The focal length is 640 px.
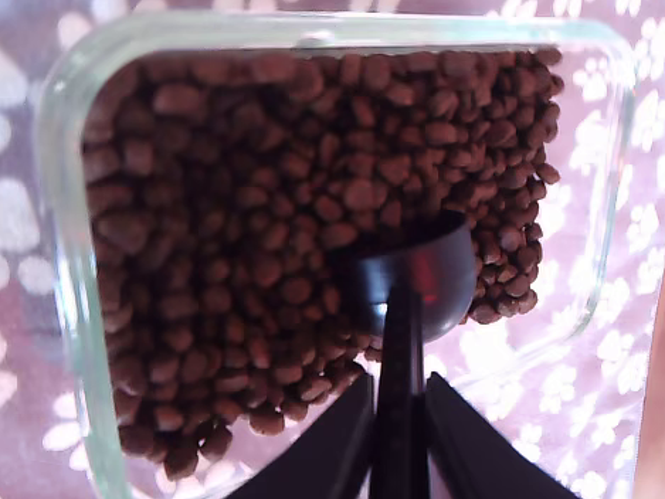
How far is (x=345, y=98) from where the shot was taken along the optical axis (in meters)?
0.177

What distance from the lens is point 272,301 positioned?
0.183 meters

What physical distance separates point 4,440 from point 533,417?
271 mm

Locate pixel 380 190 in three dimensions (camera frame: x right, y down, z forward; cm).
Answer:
(1.4, -1.7, 18.8)

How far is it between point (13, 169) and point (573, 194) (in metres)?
0.250

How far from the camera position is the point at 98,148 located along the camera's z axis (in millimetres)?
138

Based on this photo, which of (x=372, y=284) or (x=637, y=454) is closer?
(x=372, y=284)

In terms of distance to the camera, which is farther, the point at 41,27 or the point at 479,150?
the point at 479,150

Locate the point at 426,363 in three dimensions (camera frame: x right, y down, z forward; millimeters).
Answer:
(43, 53, 292)

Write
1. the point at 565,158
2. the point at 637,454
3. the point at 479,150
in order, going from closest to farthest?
1. the point at 479,150
2. the point at 565,158
3. the point at 637,454

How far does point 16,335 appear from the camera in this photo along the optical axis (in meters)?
0.185

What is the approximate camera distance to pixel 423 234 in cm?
19.8

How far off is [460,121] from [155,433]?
126 mm

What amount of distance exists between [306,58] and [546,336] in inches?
9.27

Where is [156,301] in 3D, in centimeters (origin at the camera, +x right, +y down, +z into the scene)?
(-4.2, 1.2, 15.8)

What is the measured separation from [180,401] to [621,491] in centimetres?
40.9

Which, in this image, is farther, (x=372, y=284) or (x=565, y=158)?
(x=565, y=158)

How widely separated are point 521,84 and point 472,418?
13.9 cm

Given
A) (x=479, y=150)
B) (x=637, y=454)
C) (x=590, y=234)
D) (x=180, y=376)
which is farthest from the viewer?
(x=637, y=454)

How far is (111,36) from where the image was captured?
11.8cm

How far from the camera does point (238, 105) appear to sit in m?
0.161

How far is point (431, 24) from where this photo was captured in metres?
0.159

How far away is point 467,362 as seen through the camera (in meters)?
0.309
